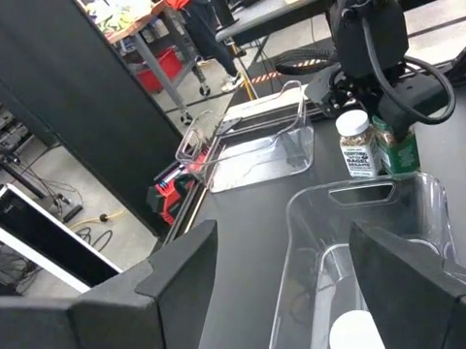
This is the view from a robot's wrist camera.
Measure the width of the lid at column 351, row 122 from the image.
0.044 m
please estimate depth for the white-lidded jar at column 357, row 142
0.443 m
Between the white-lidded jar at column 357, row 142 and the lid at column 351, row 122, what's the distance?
0.029 m
